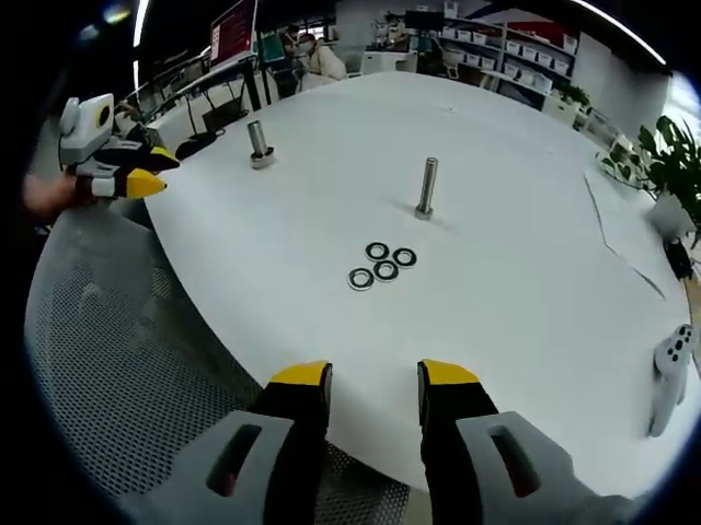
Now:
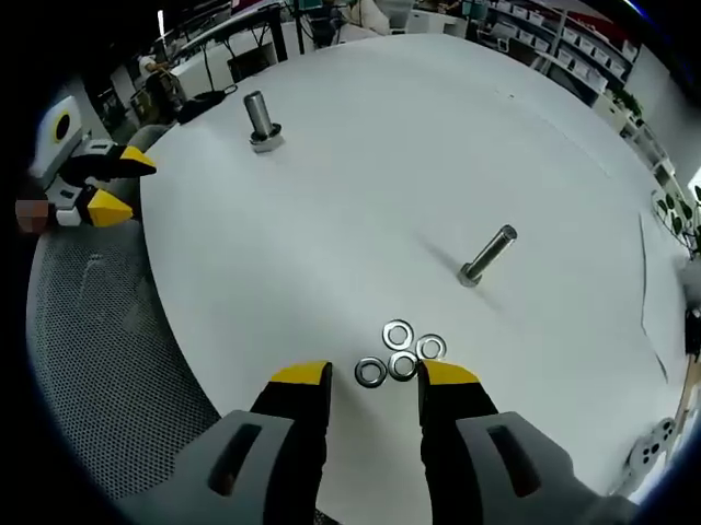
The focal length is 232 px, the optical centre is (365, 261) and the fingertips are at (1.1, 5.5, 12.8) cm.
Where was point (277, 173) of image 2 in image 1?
[273, 180]
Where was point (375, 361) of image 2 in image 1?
[362, 270]
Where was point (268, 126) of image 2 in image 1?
[264, 147]
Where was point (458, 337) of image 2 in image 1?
[423, 249]
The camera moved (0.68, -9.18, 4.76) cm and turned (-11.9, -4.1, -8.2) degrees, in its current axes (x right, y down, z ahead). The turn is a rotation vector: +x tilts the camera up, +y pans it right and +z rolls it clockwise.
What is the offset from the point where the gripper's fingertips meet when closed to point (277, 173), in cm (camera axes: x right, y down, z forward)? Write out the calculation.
Same point in image 1: (273, 180)
Lens distortion: too large to triangulate
Depth ≈ 20.2 cm
Right of the camera ≈ -8.5 cm
Down from the camera ≈ -8.6 cm
Offset = (right, down, depth) - fingertips = (-8.5, -8.6, 20.2) - (1.1, 5.5, 12.8) = (-9.6, -14.1, 7.4) cm
Between the fingers? no
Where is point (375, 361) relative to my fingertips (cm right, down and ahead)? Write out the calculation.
Same point in image 1: (362, 270)
Lens distortion: small
Without the rotation = (362, 270) rotated by (11.9, 4.1, 8.2) degrees = (381, 222)
Parallax in y = 222 - 361 = -139 px
Pixels from centre = 222 - 261 = -39 px
Depth = (focal length * move down - pixels from centre * move ahead) / parallax = (232 * (-9.18) - (-39) * 4.76) / (-139) = (-2129.76 - (-185.64)) / (-139) = -1944.12 / (-139) = 14.0 cm
Right of the camera ≈ 0.7 cm
Down from the camera ≈ 6.5 cm
Offset = (right, down, depth) - fingertips = (0.7, 6.5, 14.0) - (1.1, 5.5, 12.8) = (-0.4, 1.0, 1.2) cm
Between the fingers? maybe
